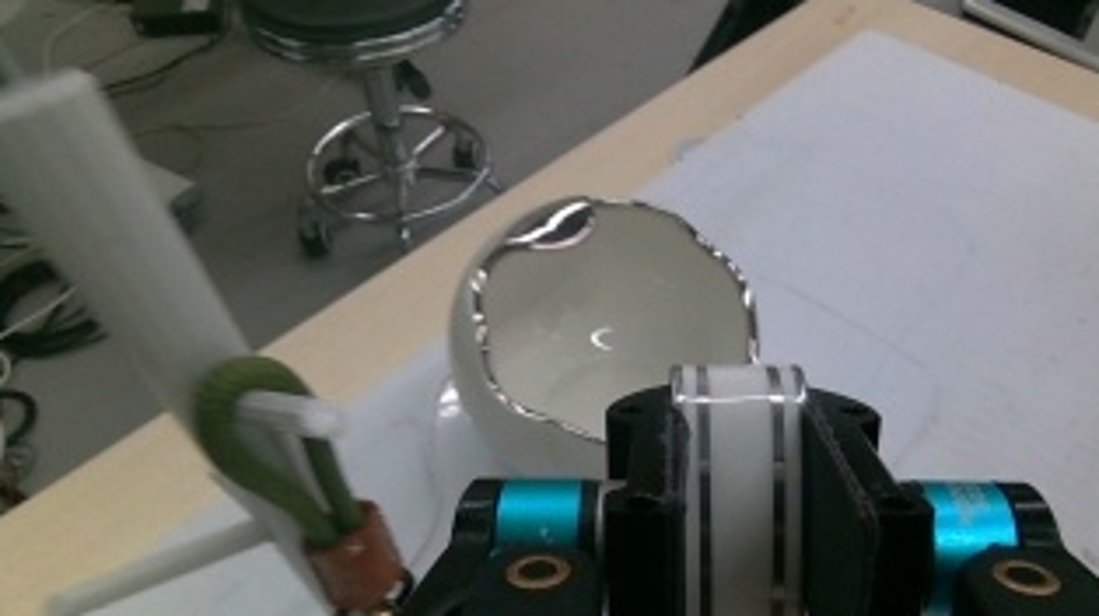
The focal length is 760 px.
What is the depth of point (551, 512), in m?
0.08
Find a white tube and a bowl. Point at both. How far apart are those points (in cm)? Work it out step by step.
White tube: at (40, 134), depth ≈ 11.0 cm
Bowl: at (603, 299), depth ≈ 37.5 cm
Difference in the image plane ≈ 6.4 cm
Depth difference = 37.5 - 11.0 = 26.5 cm
Distance = sqrt(difference in the image plane^2 + depth difference^2) = sqrt(6.4^2 + 26.5^2) = 27.3 cm
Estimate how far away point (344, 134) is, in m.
1.39
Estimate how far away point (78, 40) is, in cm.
173.8
